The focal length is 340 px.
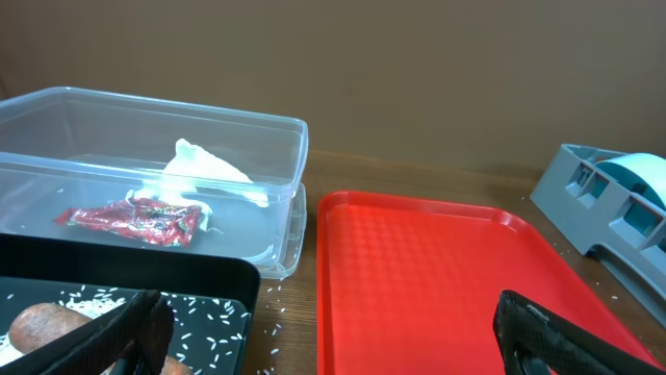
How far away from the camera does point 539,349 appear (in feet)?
0.246

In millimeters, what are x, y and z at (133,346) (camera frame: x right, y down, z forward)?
(-47, 37, 79)

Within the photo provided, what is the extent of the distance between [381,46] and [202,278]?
43.5 centimetres

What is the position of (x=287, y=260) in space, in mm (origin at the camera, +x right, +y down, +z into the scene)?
(-48, 75, 352)

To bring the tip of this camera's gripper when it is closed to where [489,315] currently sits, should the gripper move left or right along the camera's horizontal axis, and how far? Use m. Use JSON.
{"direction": "right", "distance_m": 0.156}

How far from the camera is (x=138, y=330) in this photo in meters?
0.080

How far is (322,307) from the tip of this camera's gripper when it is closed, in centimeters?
21.8

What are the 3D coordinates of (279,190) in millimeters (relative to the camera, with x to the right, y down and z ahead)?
(-45, 1, 283)

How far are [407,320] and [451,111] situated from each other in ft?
1.325

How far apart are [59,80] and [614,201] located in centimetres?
85.6

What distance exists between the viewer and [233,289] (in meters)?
0.299

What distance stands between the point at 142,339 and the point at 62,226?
1.096 feet

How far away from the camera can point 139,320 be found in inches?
3.17

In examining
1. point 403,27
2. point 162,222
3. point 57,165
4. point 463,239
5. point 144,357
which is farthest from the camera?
point 403,27

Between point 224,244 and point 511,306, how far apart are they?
1.035ft

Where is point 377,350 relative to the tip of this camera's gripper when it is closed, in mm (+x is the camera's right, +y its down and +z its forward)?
(37, 101, 186)

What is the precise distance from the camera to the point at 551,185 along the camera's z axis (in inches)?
20.84

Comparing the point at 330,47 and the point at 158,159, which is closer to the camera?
the point at 158,159

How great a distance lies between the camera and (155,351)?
0.286 feet

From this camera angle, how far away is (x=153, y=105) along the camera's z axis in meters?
0.425

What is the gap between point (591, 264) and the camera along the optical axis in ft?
1.441

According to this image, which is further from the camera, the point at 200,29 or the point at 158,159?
the point at 200,29

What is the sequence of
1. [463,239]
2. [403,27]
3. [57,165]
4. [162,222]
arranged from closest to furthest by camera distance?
[57,165] → [162,222] → [463,239] → [403,27]

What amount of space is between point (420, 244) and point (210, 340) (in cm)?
26.0

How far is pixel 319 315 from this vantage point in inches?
11.41

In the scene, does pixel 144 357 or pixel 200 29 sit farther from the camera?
pixel 200 29

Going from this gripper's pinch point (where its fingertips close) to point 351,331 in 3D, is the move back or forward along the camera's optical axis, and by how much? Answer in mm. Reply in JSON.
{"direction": "forward", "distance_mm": 199}
